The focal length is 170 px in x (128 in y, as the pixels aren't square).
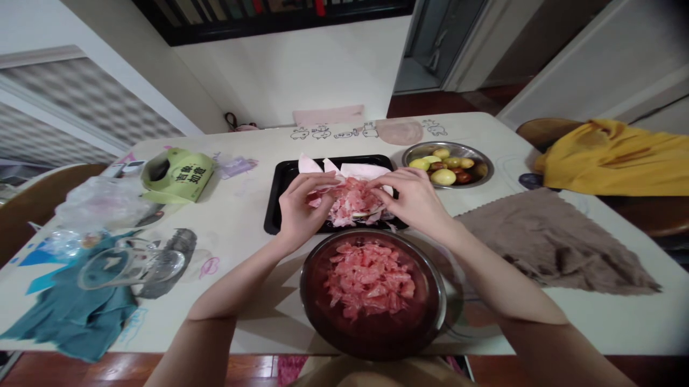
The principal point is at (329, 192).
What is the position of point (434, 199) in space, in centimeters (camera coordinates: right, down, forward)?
(13.3, 1.2, 21.4)

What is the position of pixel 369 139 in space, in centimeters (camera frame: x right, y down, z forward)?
(13.6, -23.9, 58.1)

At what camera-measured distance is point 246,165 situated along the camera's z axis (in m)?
0.53

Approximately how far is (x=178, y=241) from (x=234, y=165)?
306 mm

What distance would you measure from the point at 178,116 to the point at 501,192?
4.058ft

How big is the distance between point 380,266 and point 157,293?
463 millimetres

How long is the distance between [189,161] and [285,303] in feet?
1.80

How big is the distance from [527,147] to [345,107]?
2.826 feet

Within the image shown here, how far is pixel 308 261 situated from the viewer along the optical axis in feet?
0.95

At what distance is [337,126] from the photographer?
644 millimetres

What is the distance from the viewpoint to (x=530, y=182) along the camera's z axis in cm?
43.1

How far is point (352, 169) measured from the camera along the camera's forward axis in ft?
1.48

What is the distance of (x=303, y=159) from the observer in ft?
1.58

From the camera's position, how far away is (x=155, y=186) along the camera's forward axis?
433 mm

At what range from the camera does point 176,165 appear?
1.591ft

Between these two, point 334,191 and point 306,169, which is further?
point 306,169

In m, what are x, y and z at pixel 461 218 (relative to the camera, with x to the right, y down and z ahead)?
(0.299, 0.079, 0.383)

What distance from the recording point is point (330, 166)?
0.47 meters

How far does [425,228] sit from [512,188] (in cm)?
40.2
